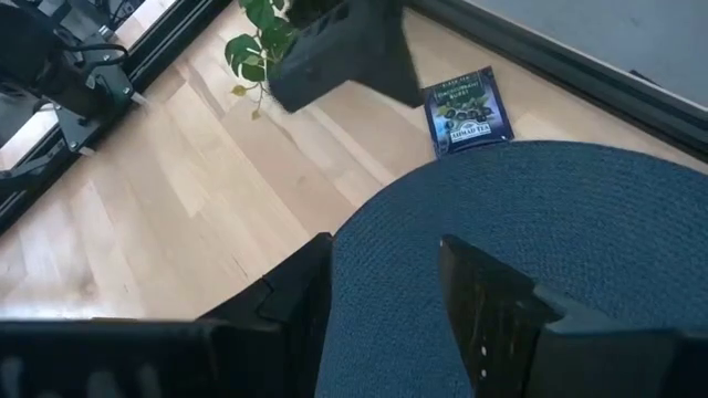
> Of the dark teal tea packet at (x=468, y=111) and the spot at (x=210, y=238), which has the smaller depth?
A: the spot at (x=210, y=238)
B: the dark teal tea packet at (x=468, y=111)
B: the dark teal tea packet at (x=468, y=111)
> Depth comparison between the spot at (x=225, y=83) and the spot at (x=436, y=189): which is farther?
A: the spot at (x=225, y=83)
B: the spot at (x=436, y=189)
A: the spot at (x=225, y=83)
> Is the spot at (x=365, y=228) nearer to the point the photo was taken from than the spot at (x=25, y=50)?
A: Yes
B: No
A: Yes
